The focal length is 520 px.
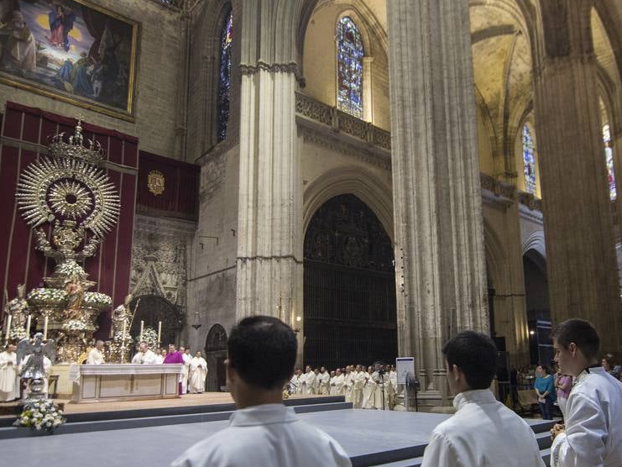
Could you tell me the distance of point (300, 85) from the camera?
666 inches

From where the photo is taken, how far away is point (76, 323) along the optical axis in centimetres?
1106

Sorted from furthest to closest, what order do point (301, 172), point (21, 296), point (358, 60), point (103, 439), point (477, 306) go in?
point (358, 60), point (301, 172), point (21, 296), point (477, 306), point (103, 439)

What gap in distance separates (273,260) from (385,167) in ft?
21.2

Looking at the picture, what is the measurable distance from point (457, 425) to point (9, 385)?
10.5 metres

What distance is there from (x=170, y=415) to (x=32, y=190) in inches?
350

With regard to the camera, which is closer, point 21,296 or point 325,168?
point 21,296

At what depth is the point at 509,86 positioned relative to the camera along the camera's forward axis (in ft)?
75.8

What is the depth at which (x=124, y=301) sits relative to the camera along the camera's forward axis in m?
15.3

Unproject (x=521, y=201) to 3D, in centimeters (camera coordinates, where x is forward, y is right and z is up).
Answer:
(2291, 971, 147)

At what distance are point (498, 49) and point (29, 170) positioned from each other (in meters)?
18.3

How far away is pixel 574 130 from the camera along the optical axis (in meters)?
13.6

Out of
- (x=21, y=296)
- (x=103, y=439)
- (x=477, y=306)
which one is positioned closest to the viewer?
(x=103, y=439)

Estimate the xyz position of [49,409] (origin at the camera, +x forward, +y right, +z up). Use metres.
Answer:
(6.79, -3.28, -2.26)

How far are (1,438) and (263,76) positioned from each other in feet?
38.9

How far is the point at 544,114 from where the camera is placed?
14242 millimetres

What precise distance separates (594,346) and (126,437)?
5.98m

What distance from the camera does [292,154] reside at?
600 inches

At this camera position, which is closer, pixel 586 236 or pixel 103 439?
pixel 103 439

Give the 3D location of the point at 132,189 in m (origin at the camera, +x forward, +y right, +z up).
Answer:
(16.40, -5.23, 1.24)

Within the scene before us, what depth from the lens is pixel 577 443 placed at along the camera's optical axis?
6.47 feet

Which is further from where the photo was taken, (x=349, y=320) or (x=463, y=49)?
(x=349, y=320)

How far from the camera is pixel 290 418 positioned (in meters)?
1.29
